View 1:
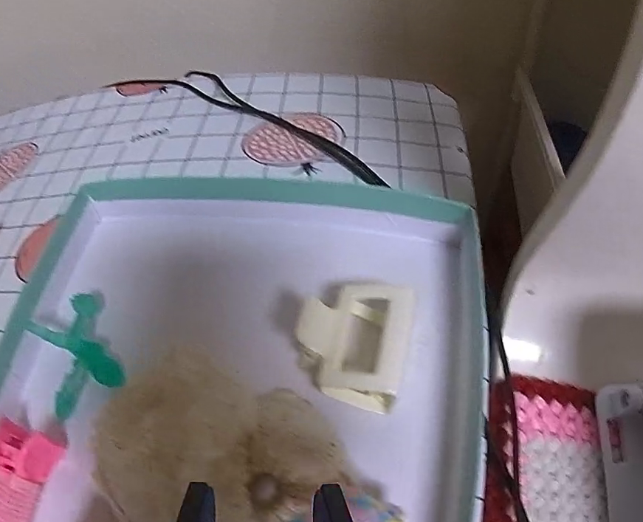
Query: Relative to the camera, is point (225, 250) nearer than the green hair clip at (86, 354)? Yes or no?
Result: No
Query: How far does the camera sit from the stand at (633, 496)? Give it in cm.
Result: 17.3
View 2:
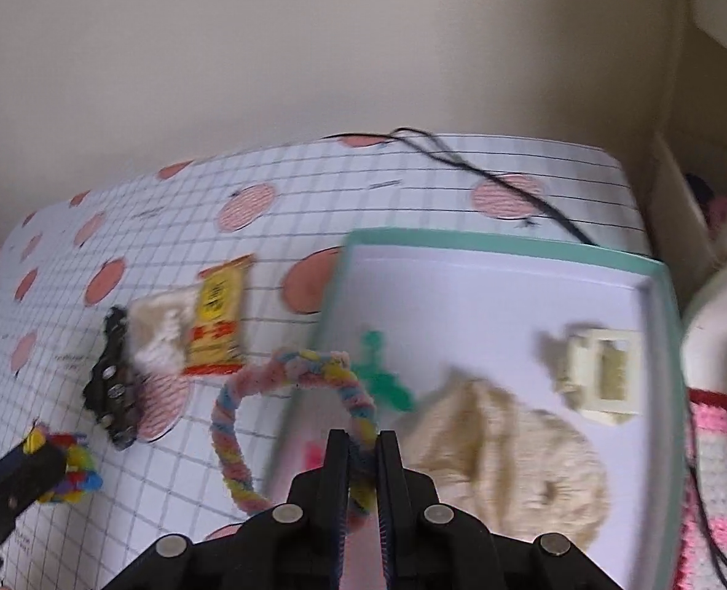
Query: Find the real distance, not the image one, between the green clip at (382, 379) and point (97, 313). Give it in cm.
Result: 34.1
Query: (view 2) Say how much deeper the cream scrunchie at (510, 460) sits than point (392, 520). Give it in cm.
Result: 7.8
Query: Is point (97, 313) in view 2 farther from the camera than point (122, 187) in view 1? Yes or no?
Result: Yes
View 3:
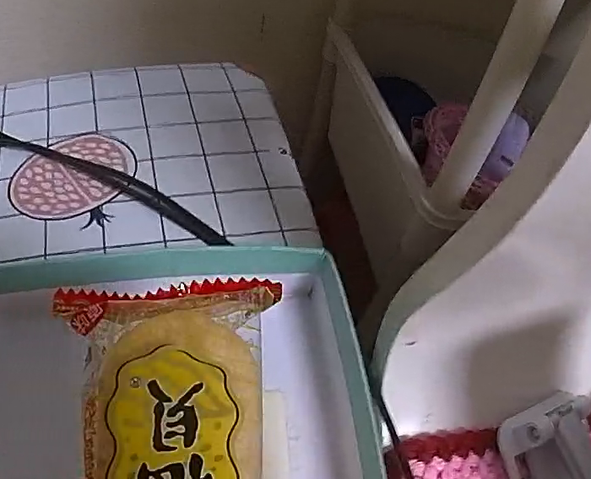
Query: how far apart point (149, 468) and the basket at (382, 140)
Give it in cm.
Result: 26.8
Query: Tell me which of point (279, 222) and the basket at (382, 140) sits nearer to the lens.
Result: point (279, 222)
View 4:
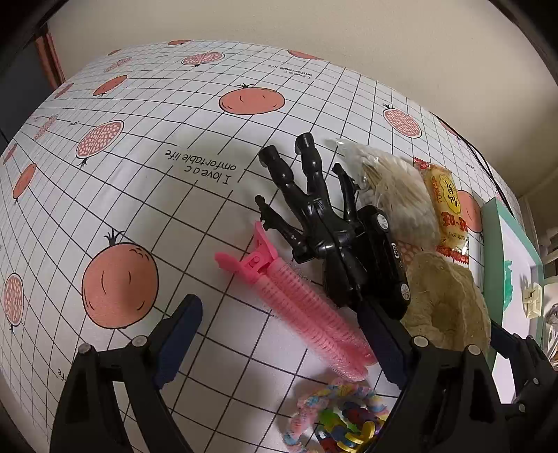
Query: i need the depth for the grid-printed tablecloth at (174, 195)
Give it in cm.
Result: 14.3
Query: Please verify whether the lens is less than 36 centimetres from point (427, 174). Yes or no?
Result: Yes
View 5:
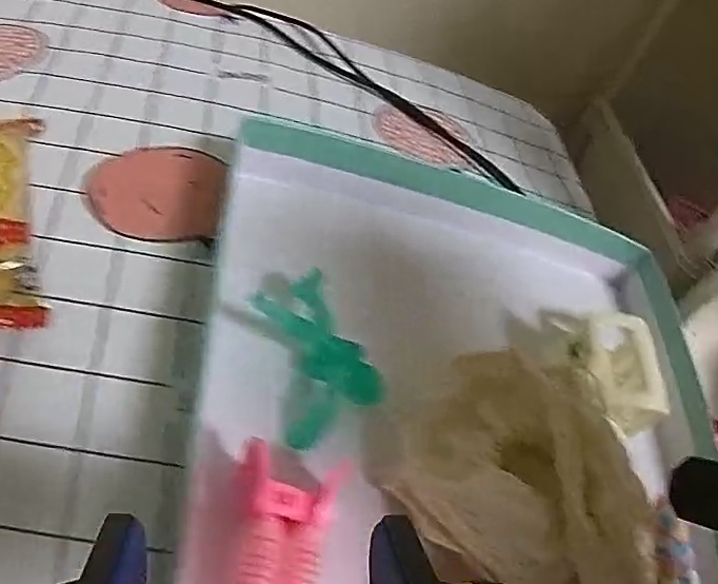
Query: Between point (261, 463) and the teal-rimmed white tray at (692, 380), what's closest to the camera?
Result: point (261, 463)
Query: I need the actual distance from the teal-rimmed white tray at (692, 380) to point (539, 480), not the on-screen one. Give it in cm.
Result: 13.7
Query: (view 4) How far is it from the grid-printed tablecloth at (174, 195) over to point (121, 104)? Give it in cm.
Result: 20.2
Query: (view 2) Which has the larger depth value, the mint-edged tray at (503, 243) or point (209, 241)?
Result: point (209, 241)
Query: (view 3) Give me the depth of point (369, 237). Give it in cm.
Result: 38.4
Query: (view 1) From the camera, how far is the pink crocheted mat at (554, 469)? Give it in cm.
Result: 18.8
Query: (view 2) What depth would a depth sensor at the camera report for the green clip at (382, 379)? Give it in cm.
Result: 21.7
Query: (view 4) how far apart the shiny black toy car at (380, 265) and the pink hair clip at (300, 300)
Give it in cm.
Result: 5.0
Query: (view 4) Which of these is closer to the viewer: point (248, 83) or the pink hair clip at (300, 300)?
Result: pink hair clip at (300, 300)
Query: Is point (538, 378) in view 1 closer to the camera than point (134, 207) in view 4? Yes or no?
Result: No
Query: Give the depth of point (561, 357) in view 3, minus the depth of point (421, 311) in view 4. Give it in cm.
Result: 13.3
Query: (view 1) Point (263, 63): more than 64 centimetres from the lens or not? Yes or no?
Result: No
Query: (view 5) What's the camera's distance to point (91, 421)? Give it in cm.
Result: 19.2
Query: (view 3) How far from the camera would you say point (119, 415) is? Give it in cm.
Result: 9.9
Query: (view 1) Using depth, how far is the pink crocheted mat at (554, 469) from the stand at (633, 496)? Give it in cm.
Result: 5.3
